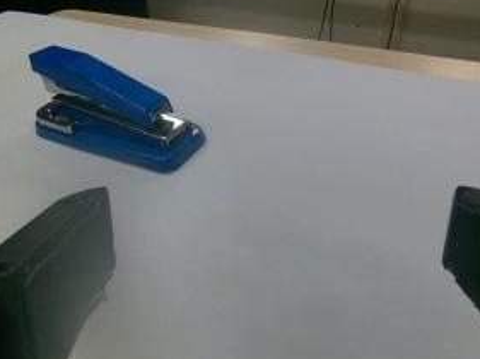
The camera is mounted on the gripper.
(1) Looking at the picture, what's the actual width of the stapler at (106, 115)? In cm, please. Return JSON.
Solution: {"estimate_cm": 5.8}
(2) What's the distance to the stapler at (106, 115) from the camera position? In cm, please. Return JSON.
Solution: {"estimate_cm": 26.1}
